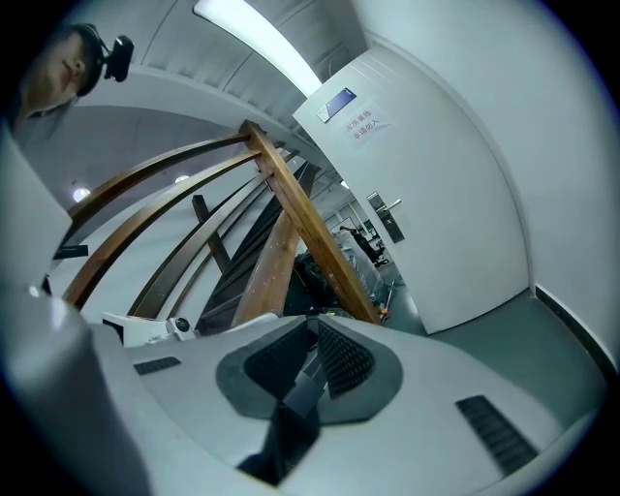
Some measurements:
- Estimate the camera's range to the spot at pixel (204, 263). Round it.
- 1.6 m
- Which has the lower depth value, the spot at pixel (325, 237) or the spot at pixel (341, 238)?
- the spot at pixel (325, 237)
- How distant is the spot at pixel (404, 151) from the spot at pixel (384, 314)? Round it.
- 1.5 m
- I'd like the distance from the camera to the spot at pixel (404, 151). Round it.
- 0.7 m
